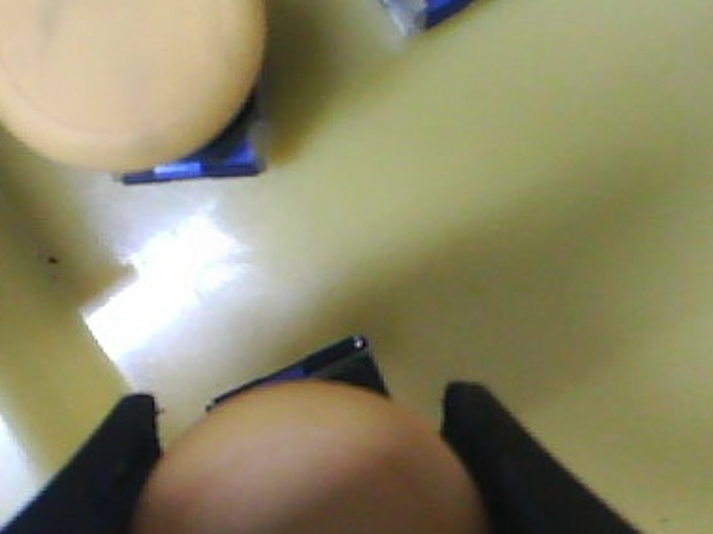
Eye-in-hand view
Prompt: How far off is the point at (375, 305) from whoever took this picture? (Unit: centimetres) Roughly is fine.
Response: 19

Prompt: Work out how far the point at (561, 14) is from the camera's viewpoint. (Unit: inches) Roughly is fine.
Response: 7

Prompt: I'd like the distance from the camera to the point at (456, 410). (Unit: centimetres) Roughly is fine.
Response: 11

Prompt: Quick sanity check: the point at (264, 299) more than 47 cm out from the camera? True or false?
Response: False.

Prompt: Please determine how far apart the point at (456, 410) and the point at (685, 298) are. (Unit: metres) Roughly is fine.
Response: 0.10

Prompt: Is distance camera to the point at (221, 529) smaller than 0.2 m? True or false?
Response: True.

